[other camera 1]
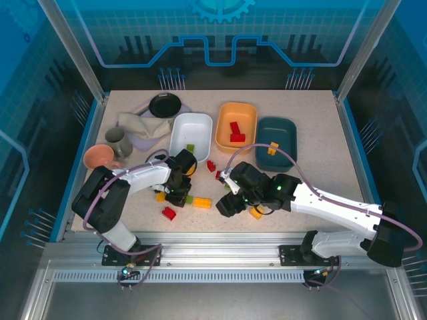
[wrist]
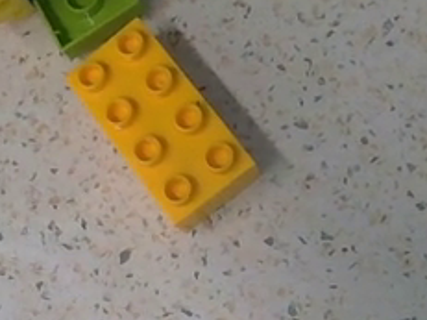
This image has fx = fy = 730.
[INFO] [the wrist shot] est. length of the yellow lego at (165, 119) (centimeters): 6.5
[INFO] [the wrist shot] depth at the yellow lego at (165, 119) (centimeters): 22.9
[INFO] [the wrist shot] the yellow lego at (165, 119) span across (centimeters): 3.1
